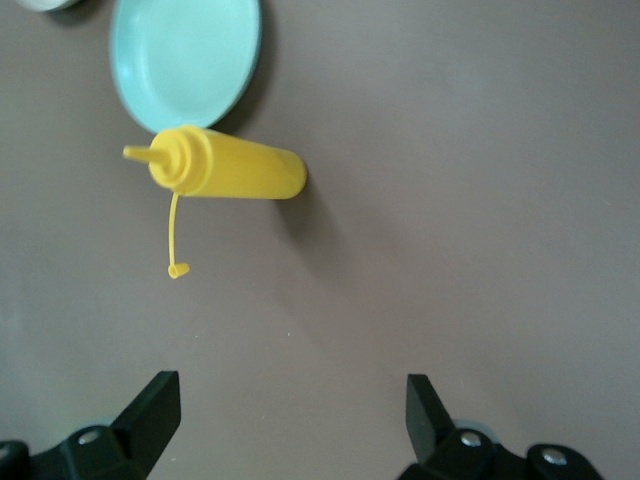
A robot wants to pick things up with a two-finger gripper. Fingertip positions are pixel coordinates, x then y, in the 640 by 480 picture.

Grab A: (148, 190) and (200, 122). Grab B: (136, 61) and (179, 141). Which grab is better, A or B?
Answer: A

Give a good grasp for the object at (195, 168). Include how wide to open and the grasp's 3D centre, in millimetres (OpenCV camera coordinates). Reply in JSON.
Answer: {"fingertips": [[155, 115], [195, 203]], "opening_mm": 66, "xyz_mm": [-95, -54, 250]}

